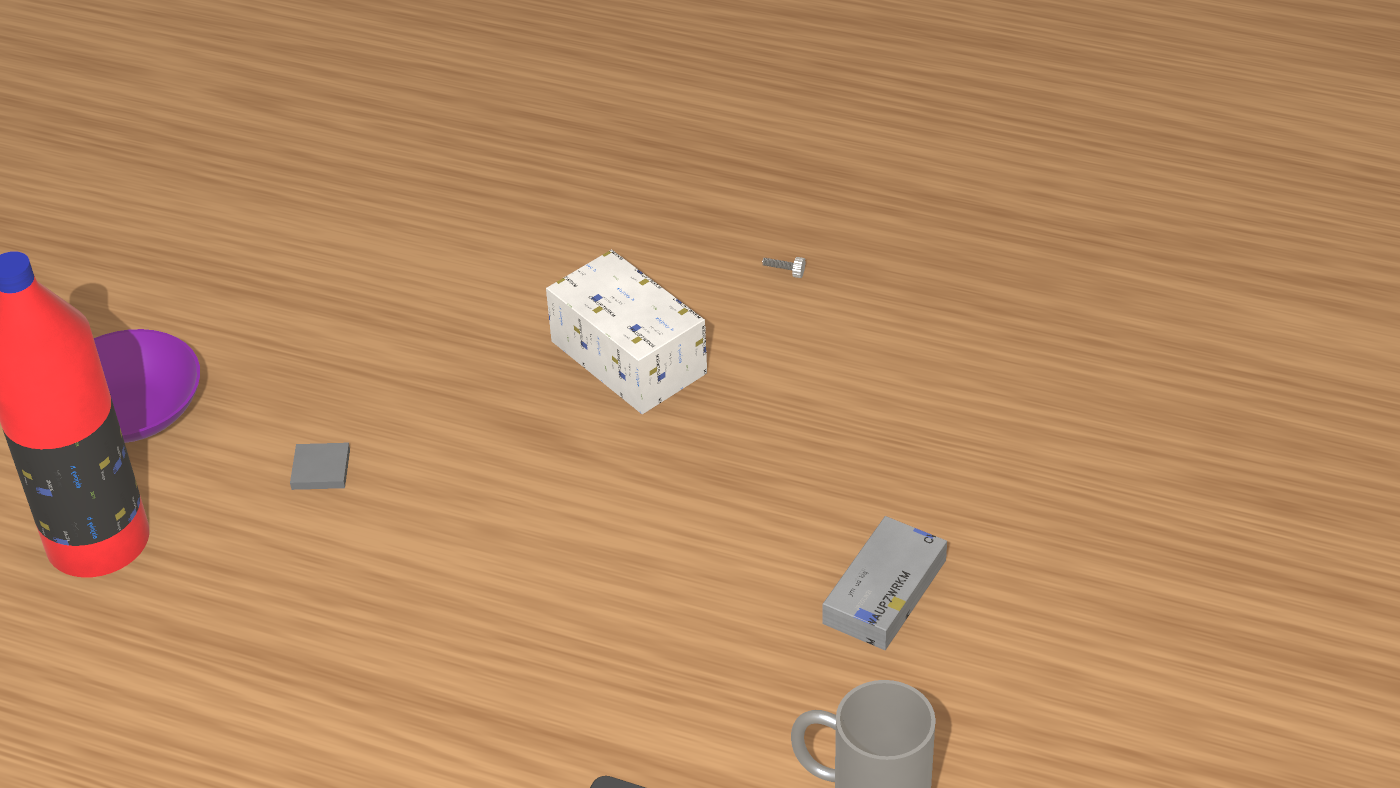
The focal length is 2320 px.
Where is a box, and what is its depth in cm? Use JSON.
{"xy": [627, 331], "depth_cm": 203.8}
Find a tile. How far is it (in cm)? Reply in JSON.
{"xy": [320, 466], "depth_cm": 201.5}
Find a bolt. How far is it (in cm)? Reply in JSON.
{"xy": [781, 264], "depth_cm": 217.8}
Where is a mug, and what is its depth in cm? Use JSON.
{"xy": [875, 731], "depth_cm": 173.5}
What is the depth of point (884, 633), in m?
1.846
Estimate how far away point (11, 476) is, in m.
2.030
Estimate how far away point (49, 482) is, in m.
1.862
